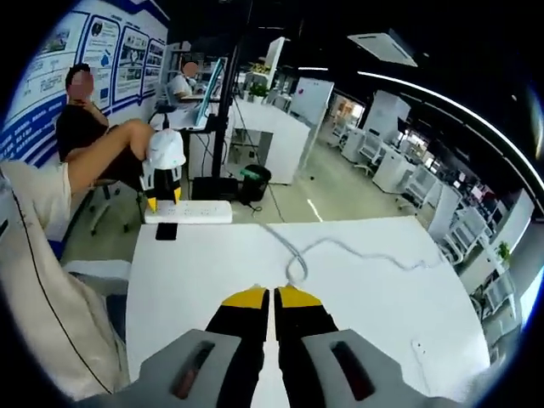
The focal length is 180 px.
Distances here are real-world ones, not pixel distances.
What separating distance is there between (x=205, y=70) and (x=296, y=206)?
3.733 m

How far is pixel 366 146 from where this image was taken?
125.25 inches

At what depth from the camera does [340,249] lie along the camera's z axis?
1.479 ft

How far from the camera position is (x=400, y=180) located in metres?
2.874

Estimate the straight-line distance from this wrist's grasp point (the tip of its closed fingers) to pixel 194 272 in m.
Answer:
0.246

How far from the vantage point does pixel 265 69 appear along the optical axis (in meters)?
2.359

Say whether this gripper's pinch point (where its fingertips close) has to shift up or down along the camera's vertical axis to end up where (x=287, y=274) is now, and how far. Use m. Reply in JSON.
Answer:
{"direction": "down", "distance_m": 0.088}

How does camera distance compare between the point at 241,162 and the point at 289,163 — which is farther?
the point at 241,162

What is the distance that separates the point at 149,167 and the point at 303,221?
5.127ft

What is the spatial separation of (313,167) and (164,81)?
3851 millimetres

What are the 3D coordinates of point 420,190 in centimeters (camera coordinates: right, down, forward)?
(259.8, -27.2, 232.7)

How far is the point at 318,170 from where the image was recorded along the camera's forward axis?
9.306 feet

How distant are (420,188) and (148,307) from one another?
139.77 inches

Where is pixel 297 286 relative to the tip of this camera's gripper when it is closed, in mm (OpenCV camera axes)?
(42, 107, 210)

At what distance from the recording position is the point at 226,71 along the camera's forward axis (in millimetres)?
559

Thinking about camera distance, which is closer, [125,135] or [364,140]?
[125,135]

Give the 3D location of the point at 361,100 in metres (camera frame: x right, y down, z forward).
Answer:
(2.760, -3.242, 4.291)

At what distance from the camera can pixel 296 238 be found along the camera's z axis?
0.445 m

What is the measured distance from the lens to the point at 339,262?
415 mm

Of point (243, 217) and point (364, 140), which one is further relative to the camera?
point (364, 140)

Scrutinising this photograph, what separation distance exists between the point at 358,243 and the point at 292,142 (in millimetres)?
1540

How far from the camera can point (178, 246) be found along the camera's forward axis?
1.104 ft

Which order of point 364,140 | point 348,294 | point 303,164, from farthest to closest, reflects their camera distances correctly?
point 364,140 → point 303,164 → point 348,294

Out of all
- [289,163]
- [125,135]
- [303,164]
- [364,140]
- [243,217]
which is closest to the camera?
[125,135]

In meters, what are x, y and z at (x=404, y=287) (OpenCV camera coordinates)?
(0.388, 0.238, 0.377)

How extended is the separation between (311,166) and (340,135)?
1865 mm

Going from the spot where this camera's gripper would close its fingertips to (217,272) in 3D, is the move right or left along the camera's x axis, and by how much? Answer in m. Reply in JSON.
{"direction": "left", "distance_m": 0.116}
